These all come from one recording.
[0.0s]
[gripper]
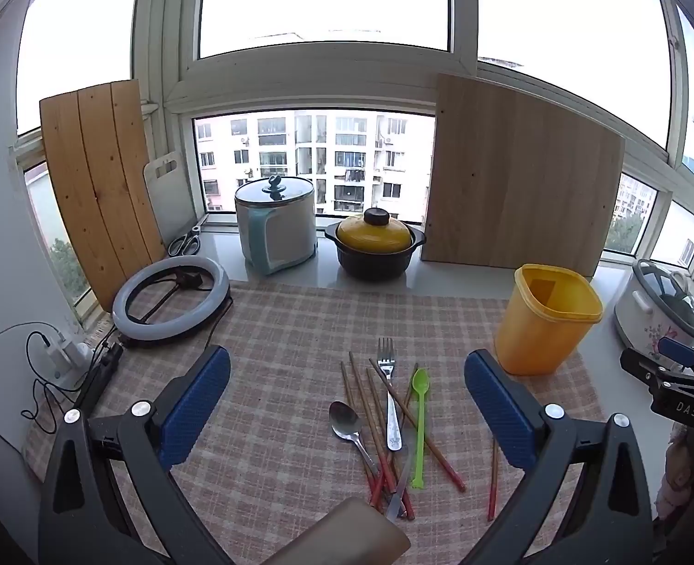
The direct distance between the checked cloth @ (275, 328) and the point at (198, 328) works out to 13 centimetres.
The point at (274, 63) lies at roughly 46 centimetres from the camera.
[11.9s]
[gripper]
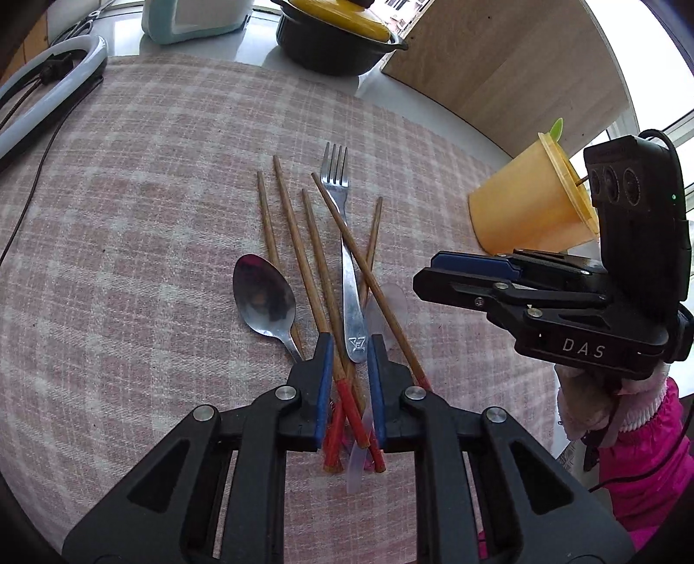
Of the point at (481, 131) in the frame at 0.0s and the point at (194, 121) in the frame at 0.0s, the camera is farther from the point at (194, 121) in the frame at 0.0s.
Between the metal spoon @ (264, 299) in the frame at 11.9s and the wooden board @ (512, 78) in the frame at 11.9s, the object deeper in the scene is the wooden board.
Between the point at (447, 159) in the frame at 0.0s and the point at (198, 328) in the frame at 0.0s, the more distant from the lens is the point at (447, 159) in the frame at 0.0s.
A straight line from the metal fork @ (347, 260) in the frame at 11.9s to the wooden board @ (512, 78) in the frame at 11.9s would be 50 centimetres long.
